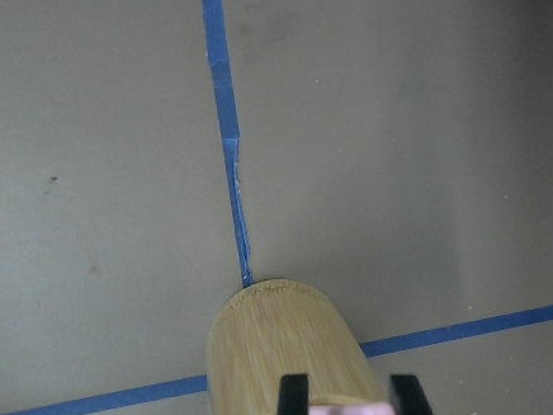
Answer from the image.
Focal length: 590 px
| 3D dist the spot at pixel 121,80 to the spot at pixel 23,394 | 179 millimeters |
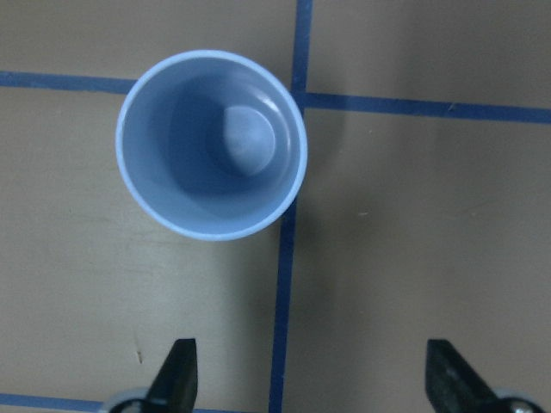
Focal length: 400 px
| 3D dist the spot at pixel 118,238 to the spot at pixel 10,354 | 125 millimeters |
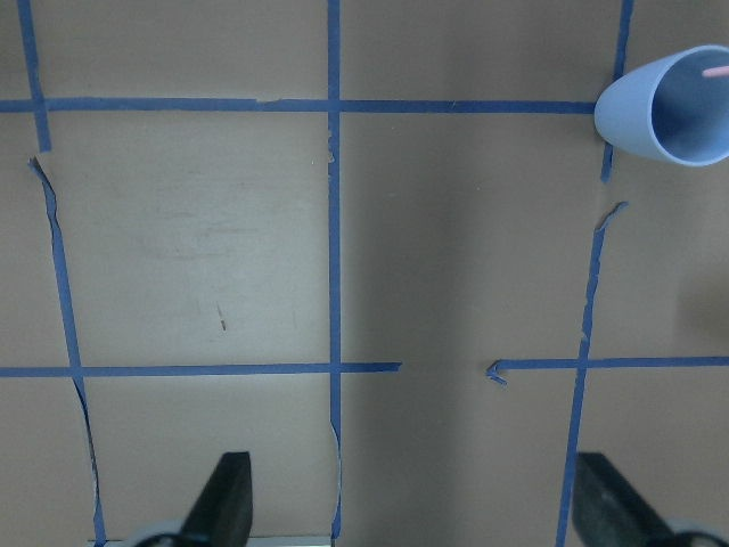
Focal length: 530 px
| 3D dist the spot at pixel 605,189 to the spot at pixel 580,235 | 45 millimeters |
